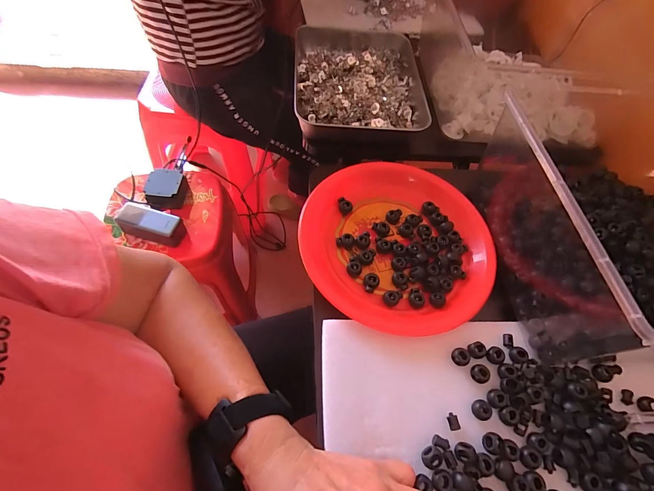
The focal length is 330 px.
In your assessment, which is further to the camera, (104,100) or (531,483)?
(104,100)

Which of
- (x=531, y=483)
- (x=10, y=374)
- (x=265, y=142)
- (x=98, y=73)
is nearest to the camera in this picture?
(x=10, y=374)

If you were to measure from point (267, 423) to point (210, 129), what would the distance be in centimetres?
76.9

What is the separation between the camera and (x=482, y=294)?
36.8 cm

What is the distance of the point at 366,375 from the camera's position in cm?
31.9

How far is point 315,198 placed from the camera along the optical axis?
407mm

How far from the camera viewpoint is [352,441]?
296 millimetres

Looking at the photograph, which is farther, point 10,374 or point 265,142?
point 265,142

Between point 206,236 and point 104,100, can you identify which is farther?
point 104,100

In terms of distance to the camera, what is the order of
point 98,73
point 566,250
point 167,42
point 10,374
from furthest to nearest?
point 98,73, point 167,42, point 566,250, point 10,374

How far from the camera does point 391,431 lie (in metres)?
0.30

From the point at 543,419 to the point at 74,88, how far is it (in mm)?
2006

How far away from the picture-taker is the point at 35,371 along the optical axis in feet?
0.61

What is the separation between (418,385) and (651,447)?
8.27 inches

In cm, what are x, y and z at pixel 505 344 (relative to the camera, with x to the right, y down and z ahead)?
(18.9, 10.5, 34.8)

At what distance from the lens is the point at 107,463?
0.656 feet

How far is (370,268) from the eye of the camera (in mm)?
392

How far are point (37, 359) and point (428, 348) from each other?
1.015ft

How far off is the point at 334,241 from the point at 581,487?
325mm

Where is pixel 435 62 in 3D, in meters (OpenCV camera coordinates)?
(0.189, -0.319, 0.577)

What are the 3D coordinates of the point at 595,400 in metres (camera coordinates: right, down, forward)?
(0.263, 0.152, 0.323)

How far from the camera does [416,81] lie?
1.861 ft

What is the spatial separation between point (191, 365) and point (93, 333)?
0.09 meters
